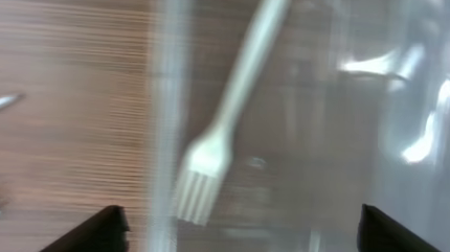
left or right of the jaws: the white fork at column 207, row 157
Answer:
left
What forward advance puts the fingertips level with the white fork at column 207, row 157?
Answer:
approx. 13.5 cm
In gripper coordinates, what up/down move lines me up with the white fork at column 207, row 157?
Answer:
down 7.3 cm
